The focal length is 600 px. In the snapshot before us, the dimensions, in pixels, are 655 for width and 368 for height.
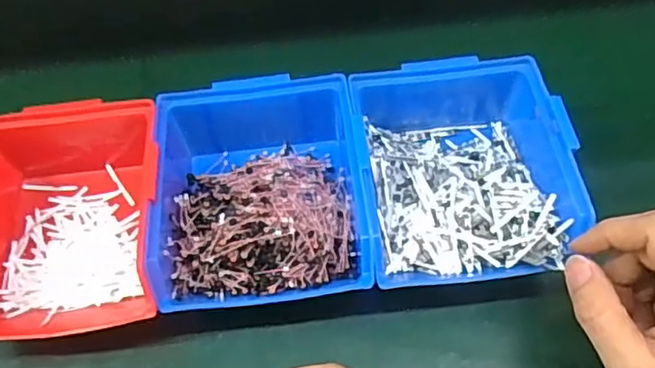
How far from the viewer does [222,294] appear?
34.1 centimetres

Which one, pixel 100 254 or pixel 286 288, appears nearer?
pixel 286 288

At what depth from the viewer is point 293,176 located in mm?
395

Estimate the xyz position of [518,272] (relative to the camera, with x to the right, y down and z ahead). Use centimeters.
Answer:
(10.8, 5.0, 34.0)

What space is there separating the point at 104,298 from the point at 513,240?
24.5 cm

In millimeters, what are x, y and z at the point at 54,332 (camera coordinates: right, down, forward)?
(-160, 87, 352)

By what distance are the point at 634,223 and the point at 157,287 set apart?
244mm

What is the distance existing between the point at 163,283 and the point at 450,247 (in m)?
0.163

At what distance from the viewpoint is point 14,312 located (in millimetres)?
366

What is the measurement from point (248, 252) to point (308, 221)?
4.5 cm

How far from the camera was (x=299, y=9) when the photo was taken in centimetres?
113.1

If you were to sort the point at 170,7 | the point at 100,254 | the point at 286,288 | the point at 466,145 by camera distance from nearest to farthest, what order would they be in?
1. the point at 286,288
2. the point at 100,254
3. the point at 466,145
4. the point at 170,7

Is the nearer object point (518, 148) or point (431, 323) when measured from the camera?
point (431, 323)

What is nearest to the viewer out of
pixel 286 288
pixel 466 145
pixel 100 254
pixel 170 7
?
pixel 286 288

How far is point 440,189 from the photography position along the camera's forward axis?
0.365m

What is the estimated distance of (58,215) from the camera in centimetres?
39.9

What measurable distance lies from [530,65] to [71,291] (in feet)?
1.042

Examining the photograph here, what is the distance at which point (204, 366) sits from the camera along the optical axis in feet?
1.163

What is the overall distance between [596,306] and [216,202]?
0.709ft

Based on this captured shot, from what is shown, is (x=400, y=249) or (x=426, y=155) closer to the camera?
(x=400, y=249)

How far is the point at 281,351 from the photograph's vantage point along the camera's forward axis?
0.356 metres

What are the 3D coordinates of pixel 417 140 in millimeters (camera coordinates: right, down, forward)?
(63, -30, 420)

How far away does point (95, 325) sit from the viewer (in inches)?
14.02
